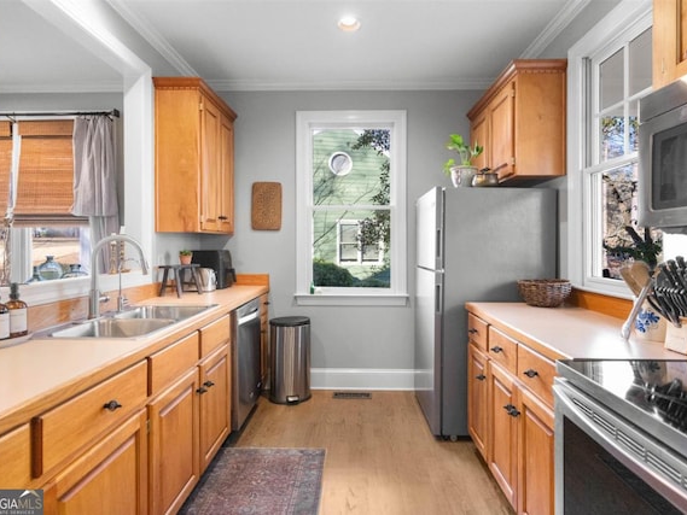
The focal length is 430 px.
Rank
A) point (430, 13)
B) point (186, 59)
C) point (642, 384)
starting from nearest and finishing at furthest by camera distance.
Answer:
point (642, 384)
point (430, 13)
point (186, 59)

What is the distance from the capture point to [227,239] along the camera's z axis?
376cm

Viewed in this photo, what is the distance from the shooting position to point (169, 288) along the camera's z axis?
3107 mm

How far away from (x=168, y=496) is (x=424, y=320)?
6.22ft

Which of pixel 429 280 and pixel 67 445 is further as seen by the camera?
pixel 429 280

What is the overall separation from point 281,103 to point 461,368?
2.60 metres

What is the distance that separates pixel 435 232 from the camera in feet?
8.93

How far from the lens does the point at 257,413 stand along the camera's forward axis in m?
3.20

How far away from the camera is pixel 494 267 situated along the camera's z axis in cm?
264

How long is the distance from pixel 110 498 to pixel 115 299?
4.37ft

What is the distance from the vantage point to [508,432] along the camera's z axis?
191cm

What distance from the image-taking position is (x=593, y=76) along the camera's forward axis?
7.92ft

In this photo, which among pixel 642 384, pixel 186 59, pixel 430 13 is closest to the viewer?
pixel 642 384

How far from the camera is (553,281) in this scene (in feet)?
8.05

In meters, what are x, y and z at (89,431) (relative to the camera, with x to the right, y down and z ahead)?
(-0.71, 0.49, 1.24)

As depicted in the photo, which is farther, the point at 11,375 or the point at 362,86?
the point at 362,86

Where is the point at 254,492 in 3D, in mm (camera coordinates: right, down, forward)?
(-445, 1176, 2180)

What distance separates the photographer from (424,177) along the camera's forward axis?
12.1ft

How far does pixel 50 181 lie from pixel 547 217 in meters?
3.85

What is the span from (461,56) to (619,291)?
2.01 metres

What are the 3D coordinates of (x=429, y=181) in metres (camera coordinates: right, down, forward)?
(0.73, -0.65, 3.68)

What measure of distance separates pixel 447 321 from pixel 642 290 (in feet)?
4.16
